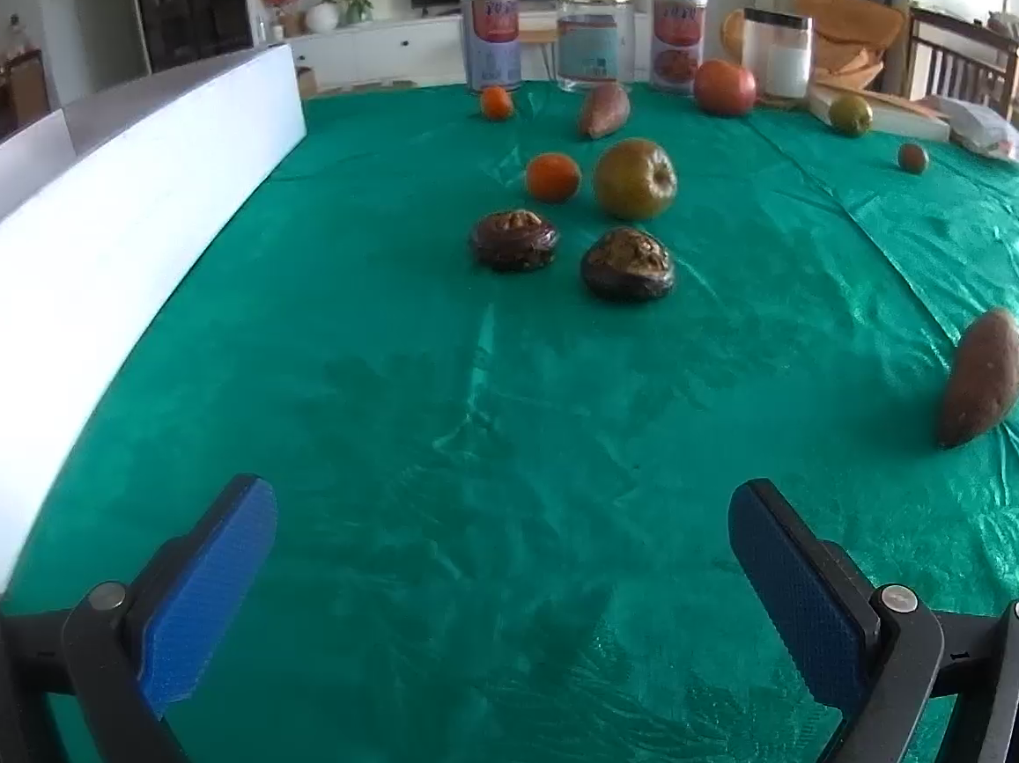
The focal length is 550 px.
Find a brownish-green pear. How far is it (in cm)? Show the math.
Position in the image: (634, 179)
Opposite edges: (623, 139), (643, 220)
Size in the image = √((643 - 623)² + (220 - 139)²) = 83 px
Actual size ≈ 4.8 cm
Depth = focal length · actual size / size in the image = 550 · 4.8 / 83 = 31.8 cm
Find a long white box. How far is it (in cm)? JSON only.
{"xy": [66, 271], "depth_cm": 18.5}
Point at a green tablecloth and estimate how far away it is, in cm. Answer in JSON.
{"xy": [506, 444], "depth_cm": 18.5}
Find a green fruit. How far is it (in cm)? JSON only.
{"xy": [851, 113], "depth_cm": 45.6}
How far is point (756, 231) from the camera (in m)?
0.300
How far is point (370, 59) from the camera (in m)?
2.682
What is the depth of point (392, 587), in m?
0.143
